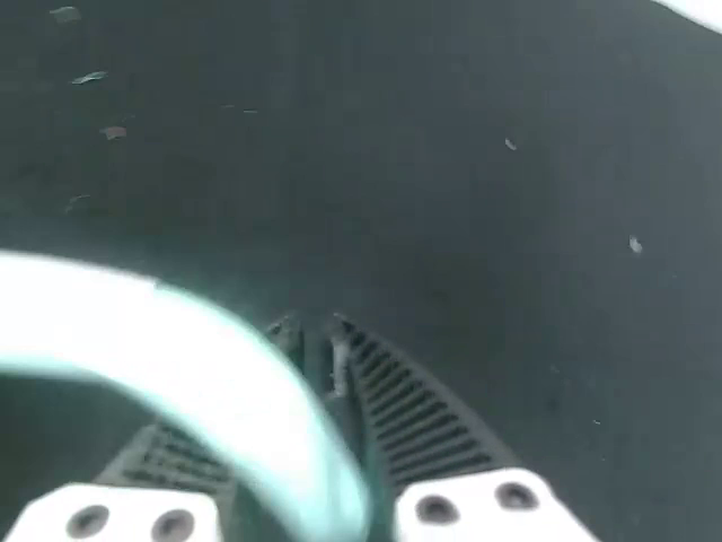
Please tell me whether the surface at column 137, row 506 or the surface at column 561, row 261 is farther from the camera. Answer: The surface at column 561, row 261
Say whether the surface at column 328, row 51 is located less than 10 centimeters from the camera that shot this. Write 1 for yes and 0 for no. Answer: 0
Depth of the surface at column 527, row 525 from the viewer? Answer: ~7.6 centimeters
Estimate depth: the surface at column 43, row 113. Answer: ~24.4 centimeters
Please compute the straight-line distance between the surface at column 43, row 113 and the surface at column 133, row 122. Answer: ~3.9 centimeters
